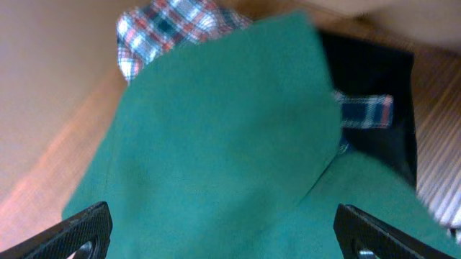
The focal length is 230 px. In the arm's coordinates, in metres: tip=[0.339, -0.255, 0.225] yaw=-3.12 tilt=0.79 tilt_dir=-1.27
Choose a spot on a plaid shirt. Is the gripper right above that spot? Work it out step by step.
Plaid shirt: at (173, 24)
Where the gripper would land: (276, 209)
Error right in the picture: about -0.102 m
Error up in the picture: about 0.219 m
Picture right, in the arm's axes = (cos(yaw), sin(yaw)) = (cos(-3.12), sin(-3.12)) = (-1.000, -0.022)
Picture up, in the arm's axes = (-sin(yaw), cos(yaw)) = (0.022, -1.000)
Move = error right * picture right + error up * picture up = -0.102 * (-1.000, -0.022) + 0.219 * (0.022, -1.000) = (0.107, -0.217) m
New position = tip + move = (0.339, -0.255) + (0.107, -0.217) = (0.446, -0.472) m
Distance to move = sqrt(0.107^2 + (-0.217)^2) = 0.242 m
Lined up (within 0.02 m)? 0.242 >= 0.02, so no
